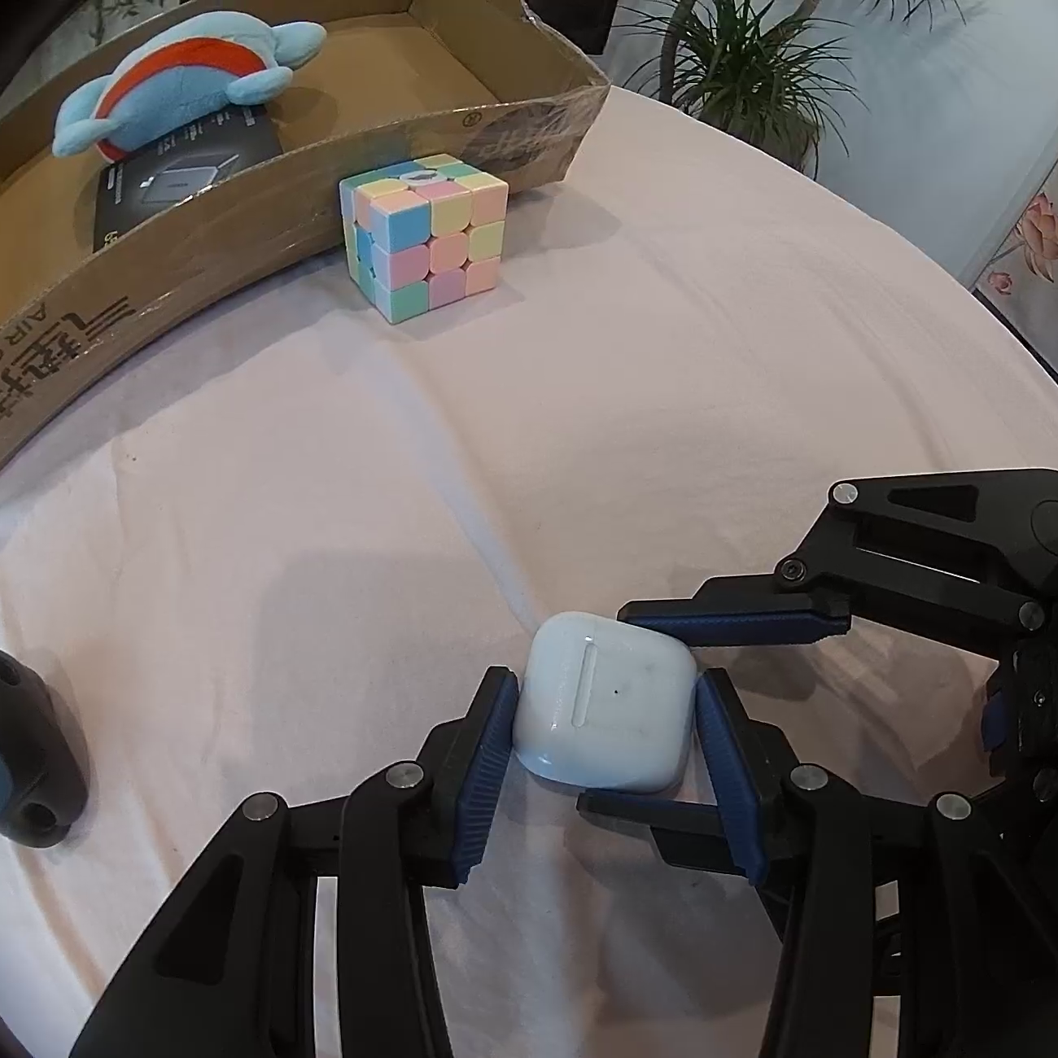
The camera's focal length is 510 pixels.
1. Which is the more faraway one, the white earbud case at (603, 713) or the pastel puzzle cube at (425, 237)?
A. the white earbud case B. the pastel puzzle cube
B. the pastel puzzle cube
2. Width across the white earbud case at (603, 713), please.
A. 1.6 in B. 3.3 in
A. 1.6 in
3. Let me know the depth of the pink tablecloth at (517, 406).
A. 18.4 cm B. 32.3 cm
A. 18.4 cm
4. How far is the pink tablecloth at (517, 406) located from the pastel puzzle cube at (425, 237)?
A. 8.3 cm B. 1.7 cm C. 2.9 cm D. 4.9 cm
A. 8.3 cm
